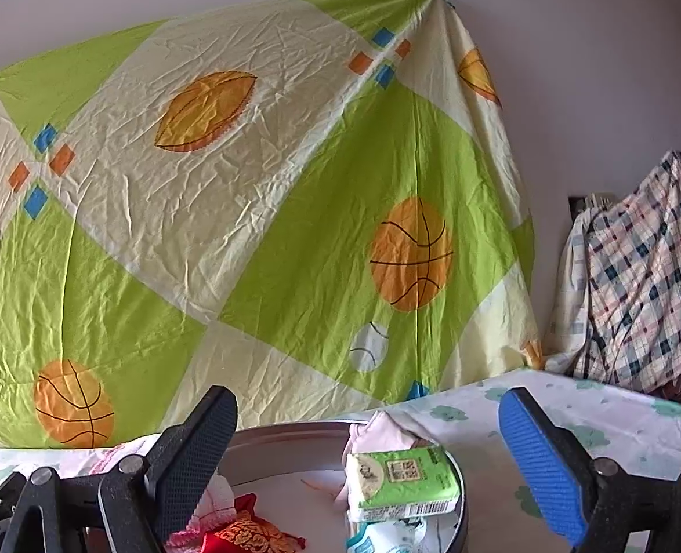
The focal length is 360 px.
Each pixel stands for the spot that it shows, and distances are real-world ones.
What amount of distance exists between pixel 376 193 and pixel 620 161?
69.7 centimetres

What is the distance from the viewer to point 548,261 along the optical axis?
0.59 metres

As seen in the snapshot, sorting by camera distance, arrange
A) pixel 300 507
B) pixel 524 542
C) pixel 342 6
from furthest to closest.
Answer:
pixel 342 6
pixel 300 507
pixel 524 542

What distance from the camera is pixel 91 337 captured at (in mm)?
394

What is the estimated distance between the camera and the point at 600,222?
21.59 inches

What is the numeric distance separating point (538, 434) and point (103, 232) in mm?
503

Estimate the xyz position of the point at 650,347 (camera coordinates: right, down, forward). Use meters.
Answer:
(0.548, 0.121, 0.446)

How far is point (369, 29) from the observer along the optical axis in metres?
0.51

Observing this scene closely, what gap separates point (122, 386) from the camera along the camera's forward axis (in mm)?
412

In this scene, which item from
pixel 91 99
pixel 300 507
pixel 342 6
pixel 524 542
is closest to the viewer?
pixel 524 542

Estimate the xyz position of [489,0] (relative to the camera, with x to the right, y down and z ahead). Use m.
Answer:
(0.323, -0.641, 0.582)

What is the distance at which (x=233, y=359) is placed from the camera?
0.47m

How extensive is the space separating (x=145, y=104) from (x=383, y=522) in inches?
22.07

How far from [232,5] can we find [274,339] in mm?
553

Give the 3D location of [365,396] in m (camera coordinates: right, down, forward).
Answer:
(0.035, 0.176, 0.501)

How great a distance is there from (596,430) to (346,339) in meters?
0.35

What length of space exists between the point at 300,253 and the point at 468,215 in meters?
0.27

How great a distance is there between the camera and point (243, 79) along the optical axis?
45.4 cm

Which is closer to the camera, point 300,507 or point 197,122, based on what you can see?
point 300,507

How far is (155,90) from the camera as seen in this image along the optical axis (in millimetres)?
421

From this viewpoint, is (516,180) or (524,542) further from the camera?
(516,180)

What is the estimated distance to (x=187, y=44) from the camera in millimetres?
433
